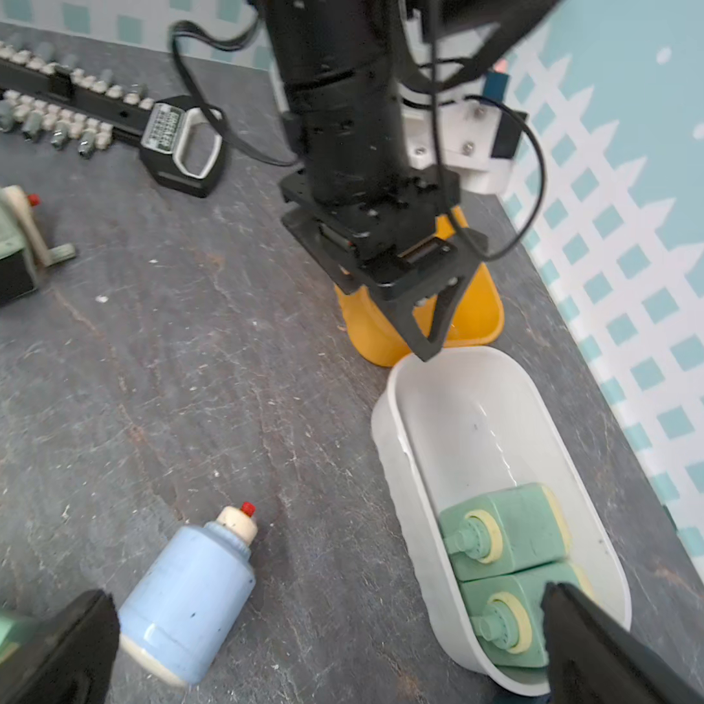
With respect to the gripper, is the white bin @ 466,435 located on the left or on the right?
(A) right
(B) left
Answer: A
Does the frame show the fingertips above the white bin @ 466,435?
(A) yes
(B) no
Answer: B
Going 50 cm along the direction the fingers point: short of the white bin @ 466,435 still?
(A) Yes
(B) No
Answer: B
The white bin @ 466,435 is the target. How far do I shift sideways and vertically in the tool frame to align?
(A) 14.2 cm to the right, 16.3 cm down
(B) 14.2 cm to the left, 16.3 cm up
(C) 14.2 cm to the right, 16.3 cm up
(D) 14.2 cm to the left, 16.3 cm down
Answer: A
